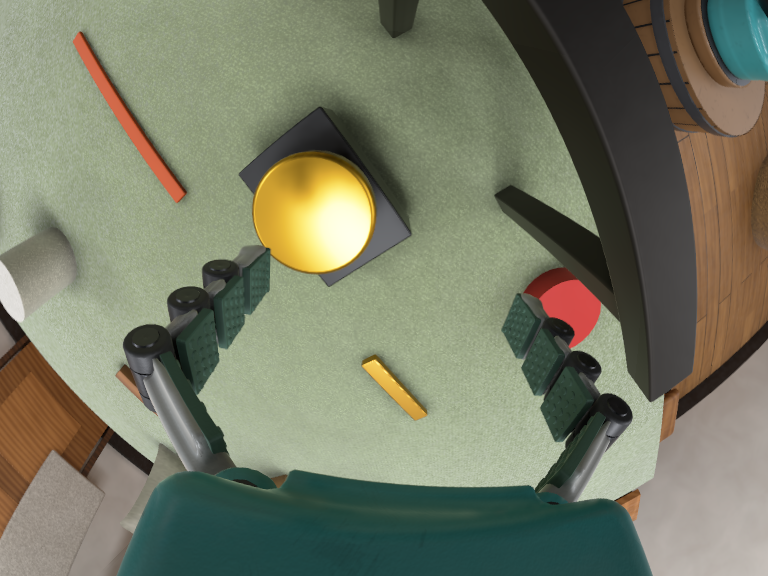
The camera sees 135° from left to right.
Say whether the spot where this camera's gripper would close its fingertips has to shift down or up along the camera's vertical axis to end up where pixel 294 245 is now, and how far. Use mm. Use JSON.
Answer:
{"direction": "up", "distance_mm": 32}

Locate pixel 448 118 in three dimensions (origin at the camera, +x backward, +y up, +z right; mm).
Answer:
(-270, 156, 60)

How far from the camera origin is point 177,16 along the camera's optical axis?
0.208 metres

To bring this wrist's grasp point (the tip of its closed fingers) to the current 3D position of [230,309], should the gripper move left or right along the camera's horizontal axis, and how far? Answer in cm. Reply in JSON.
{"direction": "left", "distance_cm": 5.9}

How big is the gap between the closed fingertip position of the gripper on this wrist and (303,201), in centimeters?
10.4

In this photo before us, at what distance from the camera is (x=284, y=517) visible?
33mm

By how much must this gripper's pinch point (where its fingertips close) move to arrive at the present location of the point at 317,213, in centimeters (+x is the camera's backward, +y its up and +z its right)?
(-6.5, 5.2, -5.0)

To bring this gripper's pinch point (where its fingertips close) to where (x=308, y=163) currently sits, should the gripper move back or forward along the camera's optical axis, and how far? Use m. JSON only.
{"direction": "forward", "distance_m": 0.049}

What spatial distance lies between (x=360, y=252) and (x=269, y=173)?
84mm

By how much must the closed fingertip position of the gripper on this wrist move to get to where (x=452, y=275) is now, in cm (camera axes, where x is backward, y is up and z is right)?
(-19.6, 1.5, 6.9)

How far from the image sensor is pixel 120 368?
439 mm

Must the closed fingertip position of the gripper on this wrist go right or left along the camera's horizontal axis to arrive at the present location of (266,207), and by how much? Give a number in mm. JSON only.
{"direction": "left", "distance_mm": 86}

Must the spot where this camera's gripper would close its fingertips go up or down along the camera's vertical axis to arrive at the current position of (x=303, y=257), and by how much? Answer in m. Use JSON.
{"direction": "up", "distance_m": 0.023}

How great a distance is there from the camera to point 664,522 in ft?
3.867

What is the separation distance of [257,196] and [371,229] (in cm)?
8.3

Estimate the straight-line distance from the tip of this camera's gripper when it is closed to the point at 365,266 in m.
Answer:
0.196

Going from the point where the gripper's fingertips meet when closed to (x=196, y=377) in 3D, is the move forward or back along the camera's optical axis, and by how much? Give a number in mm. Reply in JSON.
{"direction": "back", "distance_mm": 65}

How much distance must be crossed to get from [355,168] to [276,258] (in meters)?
0.087

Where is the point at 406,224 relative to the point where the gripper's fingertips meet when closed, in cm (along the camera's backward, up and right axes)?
(-11.8, 5.4, 1.4)

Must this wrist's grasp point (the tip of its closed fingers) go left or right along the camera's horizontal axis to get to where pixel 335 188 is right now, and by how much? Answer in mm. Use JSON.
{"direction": "left", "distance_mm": 36}
